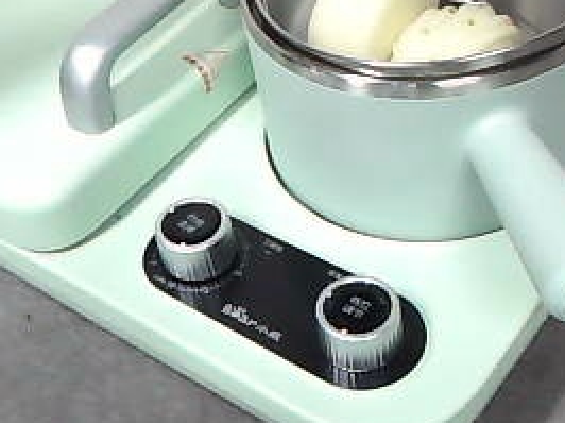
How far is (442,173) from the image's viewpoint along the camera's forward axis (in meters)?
0.38

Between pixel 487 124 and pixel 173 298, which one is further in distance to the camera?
pixel 173 298

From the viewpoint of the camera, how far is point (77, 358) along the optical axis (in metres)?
0.46

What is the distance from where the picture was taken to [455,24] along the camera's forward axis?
39.8 cm

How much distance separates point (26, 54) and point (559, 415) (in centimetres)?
30.5

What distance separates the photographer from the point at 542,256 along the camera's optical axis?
315mm

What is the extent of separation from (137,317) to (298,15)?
0.15 m

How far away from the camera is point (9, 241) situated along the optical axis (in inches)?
17.18

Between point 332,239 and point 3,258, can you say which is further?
point 3,258

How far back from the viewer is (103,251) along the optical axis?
43.0cm

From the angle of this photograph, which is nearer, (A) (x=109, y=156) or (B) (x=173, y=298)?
(B) (x=173, y=298)

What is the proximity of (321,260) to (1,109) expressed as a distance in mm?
173

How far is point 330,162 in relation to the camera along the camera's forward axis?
398mm

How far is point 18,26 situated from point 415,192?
0.24 meters

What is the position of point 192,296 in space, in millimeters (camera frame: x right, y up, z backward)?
(-38, -36, -403)

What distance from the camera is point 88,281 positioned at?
419 millimetres

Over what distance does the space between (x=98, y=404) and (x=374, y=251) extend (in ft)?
0.48

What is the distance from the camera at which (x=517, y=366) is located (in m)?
0.43

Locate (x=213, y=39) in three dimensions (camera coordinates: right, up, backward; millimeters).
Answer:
(-34, 85, -474)

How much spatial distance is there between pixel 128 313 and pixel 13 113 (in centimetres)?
11.8

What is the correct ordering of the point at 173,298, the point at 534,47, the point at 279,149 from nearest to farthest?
1. the point at 534,47
2. the point at 173,298
3. the point at 279,149

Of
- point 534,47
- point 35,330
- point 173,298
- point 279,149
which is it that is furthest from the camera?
point 35,330

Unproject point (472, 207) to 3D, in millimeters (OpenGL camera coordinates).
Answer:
(77, 2, -394)
